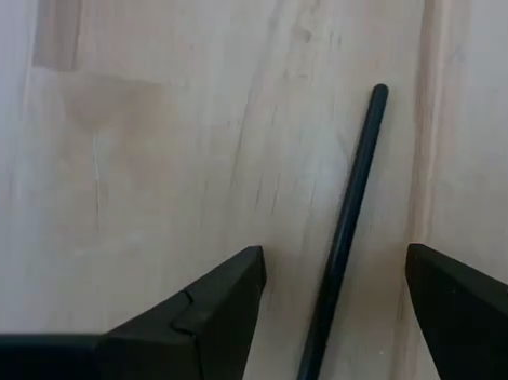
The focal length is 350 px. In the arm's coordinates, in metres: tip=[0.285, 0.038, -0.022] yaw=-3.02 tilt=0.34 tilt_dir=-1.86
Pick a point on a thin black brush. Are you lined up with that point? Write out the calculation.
Thin black brush: at (348, 212)
Where the gripper would land: (334, 258)
Offset right in the image ≈ 0.002 m
Offset up in the image ≈ 0.016 m
Image right, in the arm's axes = (cos(yaw), sin(yaw)) = (cos(-3.02), sin(-3.02)) = (-0.993, -0.121)
Image up, in the arm's axes = (-sin(yaw), cos(yaw)) = (0.121, -0.993)
Move = offset right × image right + offset up × image up = 0.002 × (-0.993, -0.121) + 0.016 × (0.121, -0.993) = (0.000, -0.016) m
Target = tip + move = (0.285, 0.038) + (0.000, -0.016) = (0.285, 0.022) m
Length of the move = √(0.000² + (-0.016)²) = 0.016 m
Lined up (within 0.02 m)? 0.016 < 0.02, so yes
